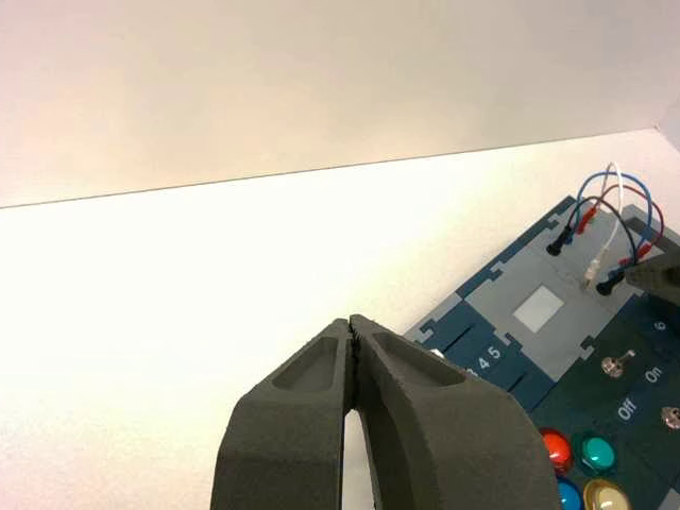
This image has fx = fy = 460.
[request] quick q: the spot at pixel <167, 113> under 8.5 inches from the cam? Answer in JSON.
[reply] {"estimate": false}
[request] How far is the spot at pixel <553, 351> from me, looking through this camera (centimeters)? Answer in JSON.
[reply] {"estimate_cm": 39.5}
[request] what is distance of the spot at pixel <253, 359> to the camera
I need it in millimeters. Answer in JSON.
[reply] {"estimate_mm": 389}
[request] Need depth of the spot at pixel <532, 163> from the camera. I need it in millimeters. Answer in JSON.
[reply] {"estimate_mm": 571}
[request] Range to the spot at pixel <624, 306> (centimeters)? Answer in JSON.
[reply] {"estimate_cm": 43.1}
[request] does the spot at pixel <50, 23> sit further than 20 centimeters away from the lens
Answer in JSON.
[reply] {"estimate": true}
